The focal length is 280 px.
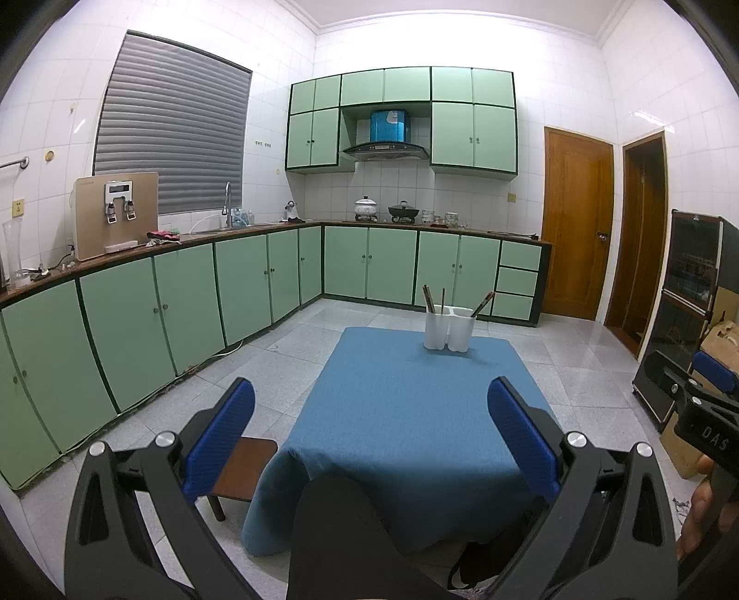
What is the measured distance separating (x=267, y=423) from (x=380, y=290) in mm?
1790

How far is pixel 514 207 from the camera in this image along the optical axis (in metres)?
2.55

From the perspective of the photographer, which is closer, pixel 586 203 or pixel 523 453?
pixel 523 453

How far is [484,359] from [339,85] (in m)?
2.91

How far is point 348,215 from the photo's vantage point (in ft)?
10.33

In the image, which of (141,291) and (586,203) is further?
(586,203)

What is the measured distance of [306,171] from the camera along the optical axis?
2.92 meters

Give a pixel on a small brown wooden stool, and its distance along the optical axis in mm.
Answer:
(245,469), 657 mm

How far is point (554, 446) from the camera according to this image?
69 mm

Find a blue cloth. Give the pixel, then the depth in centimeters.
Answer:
(407,416), 56.8 centimeters

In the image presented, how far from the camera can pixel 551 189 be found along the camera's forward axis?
7.711 ft

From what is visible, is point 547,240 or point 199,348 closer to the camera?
point 199,348

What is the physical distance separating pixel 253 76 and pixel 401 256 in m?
2.34

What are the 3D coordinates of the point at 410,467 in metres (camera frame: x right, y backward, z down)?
(0.068, -0.436, 0.291)

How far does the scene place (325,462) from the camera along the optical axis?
453 millimetres

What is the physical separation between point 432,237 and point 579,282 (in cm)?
180.2

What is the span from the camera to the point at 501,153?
2.05m

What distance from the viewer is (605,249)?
2.30m

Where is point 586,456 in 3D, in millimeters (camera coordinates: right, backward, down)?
(67, -59, 48)
